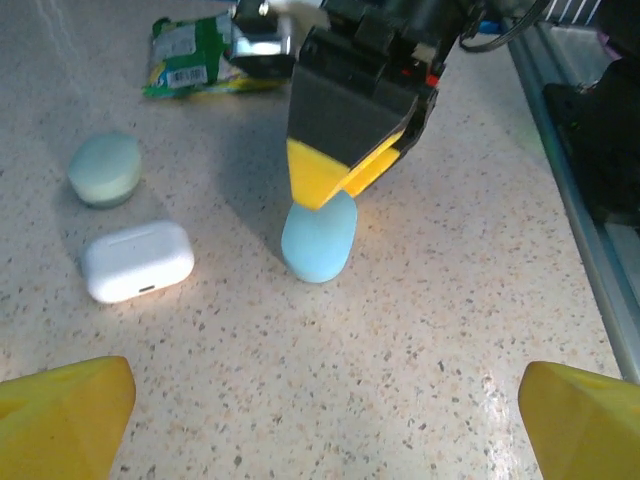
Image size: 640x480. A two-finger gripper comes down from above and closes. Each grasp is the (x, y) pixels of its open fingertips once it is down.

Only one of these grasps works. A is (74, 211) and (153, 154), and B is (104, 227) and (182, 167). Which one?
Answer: A

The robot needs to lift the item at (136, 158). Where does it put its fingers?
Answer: [[66, 180], [159, 174]]

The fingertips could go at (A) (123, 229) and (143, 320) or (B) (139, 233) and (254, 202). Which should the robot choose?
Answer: A

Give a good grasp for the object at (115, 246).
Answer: [[73, 288], [209, 256]]

